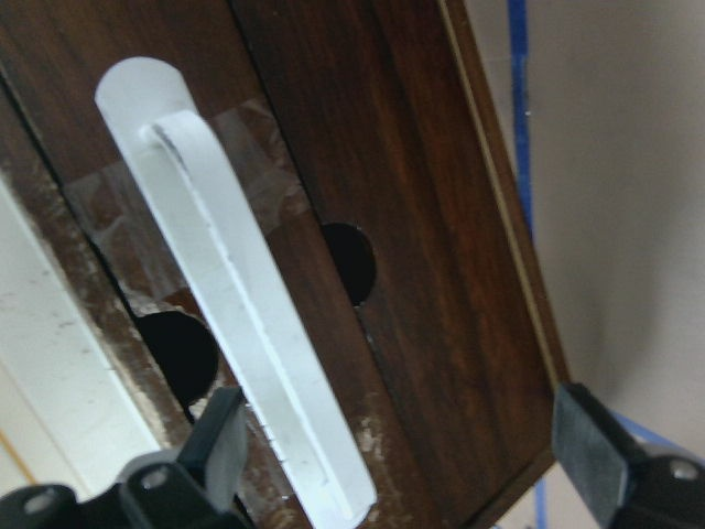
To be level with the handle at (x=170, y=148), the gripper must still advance 1 centimeter.
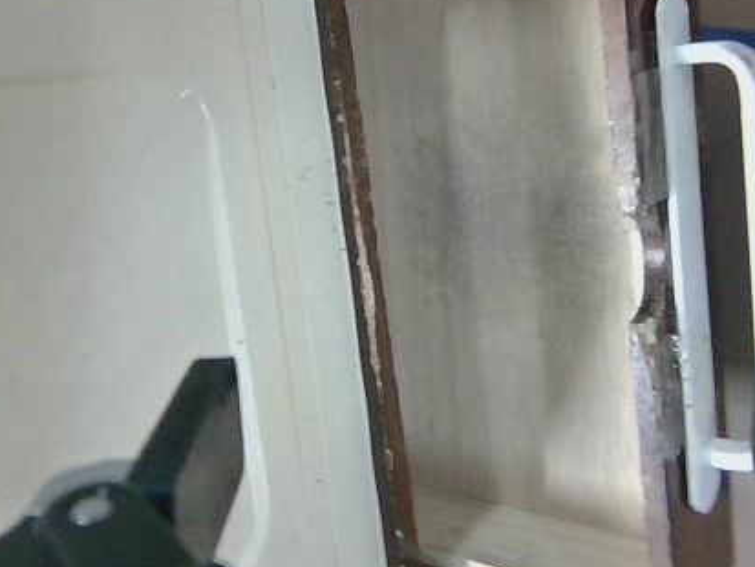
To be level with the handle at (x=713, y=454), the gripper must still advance 15 centimeters.
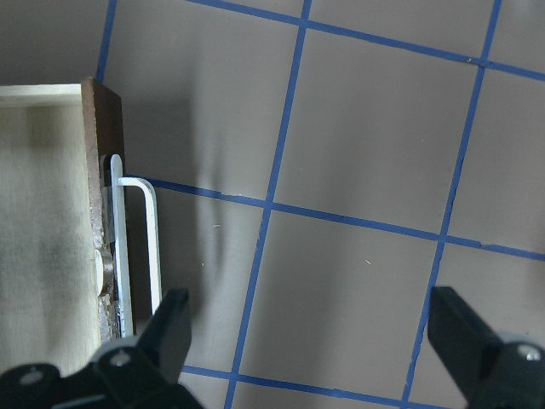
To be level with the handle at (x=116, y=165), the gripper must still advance 20 centimeters.
